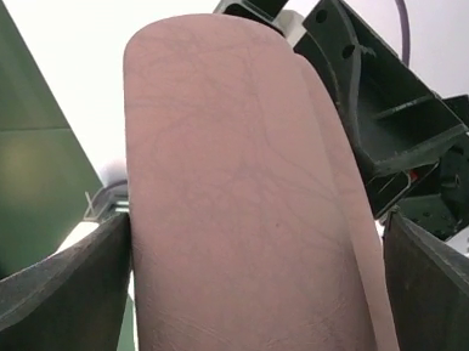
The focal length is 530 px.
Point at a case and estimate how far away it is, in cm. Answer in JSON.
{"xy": [243, 277], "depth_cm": 13.0}
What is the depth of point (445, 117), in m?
0.24
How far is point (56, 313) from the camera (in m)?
0.09
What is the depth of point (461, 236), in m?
0.49
